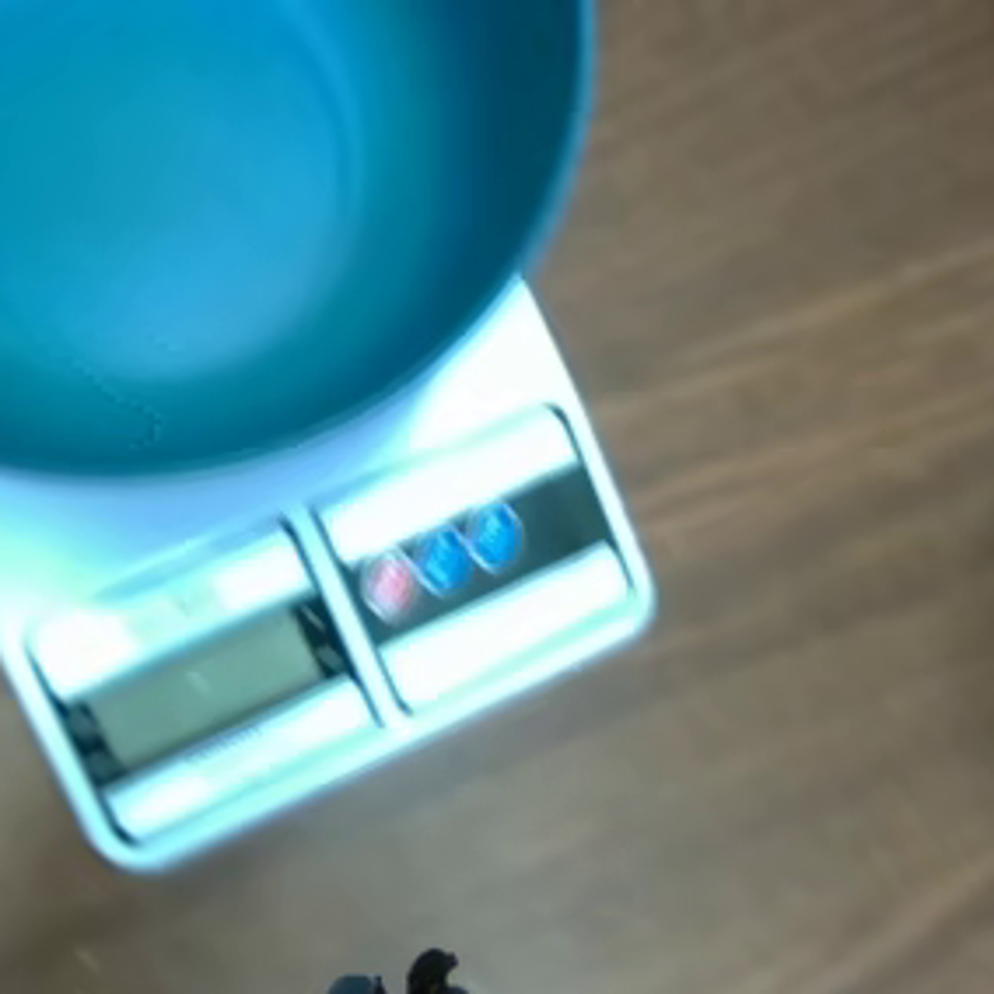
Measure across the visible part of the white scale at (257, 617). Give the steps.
Actual size ~ 15.2 cm
Edge pixels: (8, 671), (582, 412)
Size in the image = sqrt((582 - 8)**2 + (671 - 412)**2) = 630 px
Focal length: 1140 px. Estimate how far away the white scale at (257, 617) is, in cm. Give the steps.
Distance from the camera = focal length * actual size / size in the image = 1140 * 15.2 / 630 = 27.5 cm
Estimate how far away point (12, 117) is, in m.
0.247
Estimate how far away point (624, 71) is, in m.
0.315
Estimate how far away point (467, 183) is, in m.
0.236
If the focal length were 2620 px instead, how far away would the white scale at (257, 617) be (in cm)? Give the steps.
Distance from the camera = focal length * actual size / size in the image = 2620 * 15.2 / 630 = 63.2 cm
